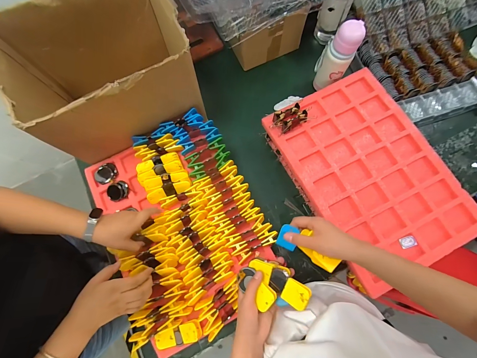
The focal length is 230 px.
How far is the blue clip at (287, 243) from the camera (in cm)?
43.2
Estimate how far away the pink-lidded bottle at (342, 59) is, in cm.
65.3
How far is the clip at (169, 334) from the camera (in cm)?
50.0
